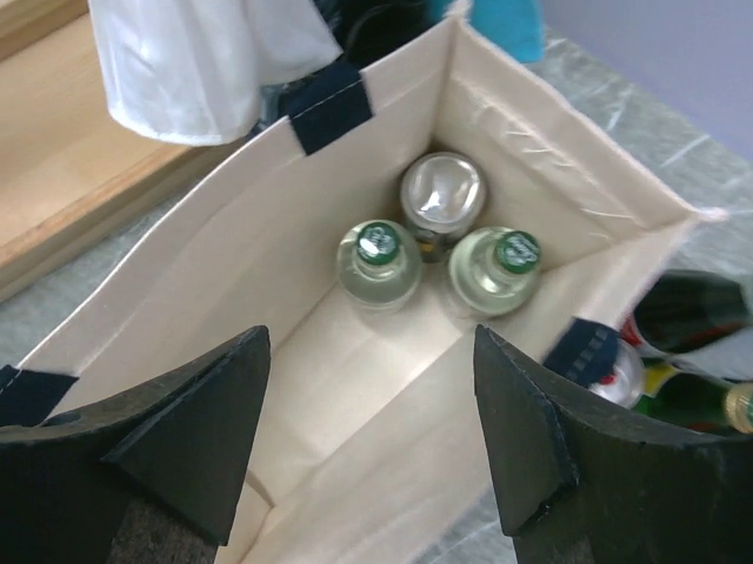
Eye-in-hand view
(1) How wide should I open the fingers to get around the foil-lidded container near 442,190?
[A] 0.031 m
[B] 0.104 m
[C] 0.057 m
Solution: [C] 0.057 m
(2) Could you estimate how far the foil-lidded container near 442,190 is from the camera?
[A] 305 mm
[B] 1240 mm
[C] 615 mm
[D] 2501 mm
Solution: [A] 305 mm
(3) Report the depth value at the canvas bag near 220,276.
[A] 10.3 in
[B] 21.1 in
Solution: [A] 10.3 in
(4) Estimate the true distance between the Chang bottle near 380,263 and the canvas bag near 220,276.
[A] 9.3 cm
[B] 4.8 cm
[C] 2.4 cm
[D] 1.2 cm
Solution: [A] 9.3 cm
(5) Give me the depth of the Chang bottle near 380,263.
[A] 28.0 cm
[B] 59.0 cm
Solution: [A] 28.0 cm
